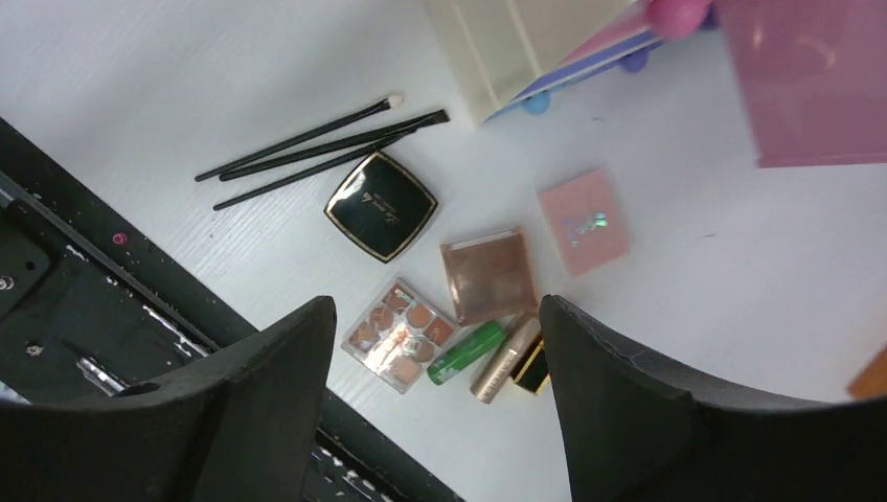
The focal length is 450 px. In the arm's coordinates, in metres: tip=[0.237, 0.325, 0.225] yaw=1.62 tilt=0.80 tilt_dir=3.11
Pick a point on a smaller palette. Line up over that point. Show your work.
Smaller palette: at (402, 332)
Going straight down, the gripper lands at: (416, 251)
Offset right in the image ≈ -0.012 m
Offset up in the image ≈ -0.064 m
Image right, in the arm's axes = (cos(yaw), sin(yaw)) = (cos(1.62), sin(1.62)) = (-0.049, 0.999)
Image up, in the arm's axes = (-sin(yaw), cos(yaw)) = (-0.999, -0.049)
Move = offset right · image right + offset up · image up = -0.012 · (-0.049, 0.999) + (-0.064) · (-0.999, -0.049) = (0.065, -0.009) m
Target = tip + move = (0.237, 0.325) + (0.065, -0.009) = (0.302, 0.316) m
Distance to move = √(0.065² + (-0.009)²) = 0.066 m
Lined up already (within 0.02 m)? 0.066 ≥ 0.02, so no
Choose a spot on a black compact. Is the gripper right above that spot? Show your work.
Black compact: at (383, 204)
Going straight down, the gripper lands at: (416, 251)
Offset right in the image ≈ -0.025 m
Offset up in the image ≈ 0.036 m
Image right, in the arm's axes = (cos(yaw), sin(yaw)) = (cos(1.62), sin(1.62)) = (-0.049, 0.999)
Image up, in the arm's axes = (-sin(yaw), cos(yaw)) = (-0.999, -0.049)
Move = offset right · image right + offset up · image up = -0.025 · (-0.049, 0.999) + 0.036 · (-0.999, -0.049) = (-0.035, -0.027) m
Target = tip + move = (0.237, 0.325) + (-0.035, -0.027) = (0.202, 0.298) m
Distance to move = √((-0.035)² + (-0.027)²) = 0.044 m
Lined up (within 0.02 m)? 0.044 ≥ 0.02, so no
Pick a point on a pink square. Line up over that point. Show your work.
Pink square: at (577, 203)
Going straight down, the gripper lands at: (416, 251)
Offset right in the image ≈ 0.125 m
Offset up in the image ≈ 0.038 m
Image right, in the arm's axes = (cos(yaw), sin(yaw)) = (cos(1.62), sin(1.62)) = (-0.049, 0.999)
Image up, in the arm's axes = (-sin(yaw), cos(yaw)) = (-0.999, -0.049)
Move = offset right · image right + offset up · image up = 0.125 · (-0.049, 0.999) + 0.038 · (-0.999, -0.049) = (-0.044, 0.123) m
Target = tip + move = (0.237, 0.325) + (-0.044, 0.123) = (0.193, 0.448) m
Distance to move = √((-0.044)² + 0.123²) = 0.131 m
Lined up already (within 0.02 m)? 0.131 ≥ 0.02, so no
